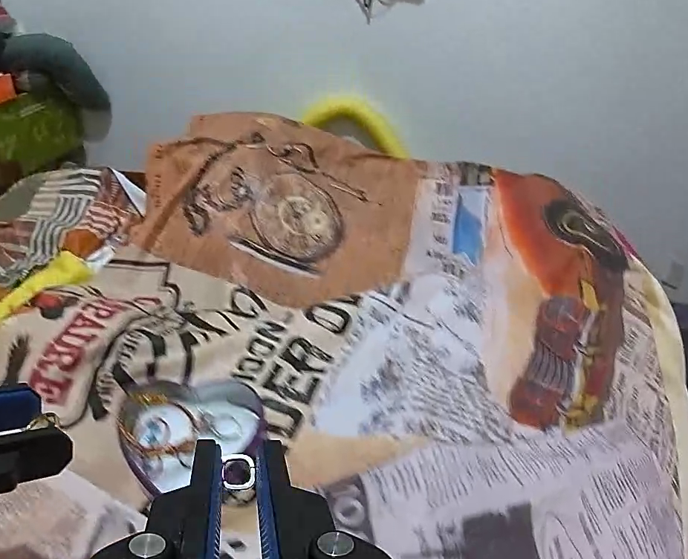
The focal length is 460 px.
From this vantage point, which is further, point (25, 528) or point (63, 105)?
point (63, 105)

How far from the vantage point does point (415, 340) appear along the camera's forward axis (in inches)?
16.11

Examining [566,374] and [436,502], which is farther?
[566,374]

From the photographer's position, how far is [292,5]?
119.3 centimetres

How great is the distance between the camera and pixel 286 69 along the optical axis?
4.310 ft

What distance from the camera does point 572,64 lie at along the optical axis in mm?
1097

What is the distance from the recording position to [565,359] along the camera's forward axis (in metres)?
0.443

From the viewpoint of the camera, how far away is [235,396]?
0.297m

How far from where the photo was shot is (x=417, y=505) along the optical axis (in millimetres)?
238

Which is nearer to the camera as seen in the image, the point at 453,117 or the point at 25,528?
the point at 25,528

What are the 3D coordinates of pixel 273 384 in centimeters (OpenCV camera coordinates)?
(-5.2, 8.0, 34.0)

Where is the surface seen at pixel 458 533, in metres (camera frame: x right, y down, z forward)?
(0.074, 0.140, 0.232)

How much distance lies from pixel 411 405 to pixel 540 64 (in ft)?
3.947

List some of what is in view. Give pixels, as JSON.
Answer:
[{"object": "purple-stoned ring", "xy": [239, 470]}]

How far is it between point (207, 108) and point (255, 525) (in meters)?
1.464

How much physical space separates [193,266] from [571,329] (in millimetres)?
458

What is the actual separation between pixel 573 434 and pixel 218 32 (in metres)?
1.420

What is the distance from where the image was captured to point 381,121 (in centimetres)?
133.7
